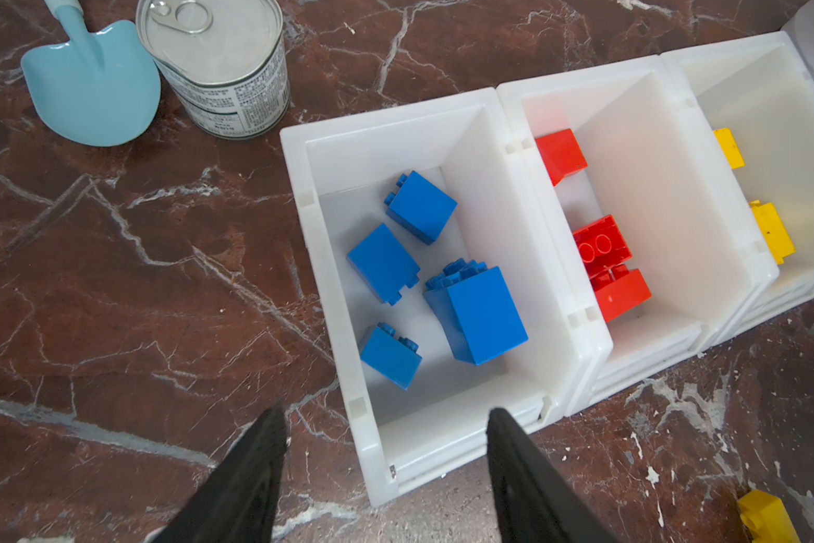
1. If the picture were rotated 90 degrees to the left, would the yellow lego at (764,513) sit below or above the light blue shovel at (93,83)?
above
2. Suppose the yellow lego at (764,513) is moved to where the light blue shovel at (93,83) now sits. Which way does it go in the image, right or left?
left
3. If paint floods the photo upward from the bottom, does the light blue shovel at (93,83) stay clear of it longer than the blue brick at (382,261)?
yes
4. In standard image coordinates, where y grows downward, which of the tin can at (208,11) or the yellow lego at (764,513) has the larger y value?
the yellow lego
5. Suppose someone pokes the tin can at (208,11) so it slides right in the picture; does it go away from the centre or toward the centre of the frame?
toward the centre
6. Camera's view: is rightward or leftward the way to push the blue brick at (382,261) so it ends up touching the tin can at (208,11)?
leftward
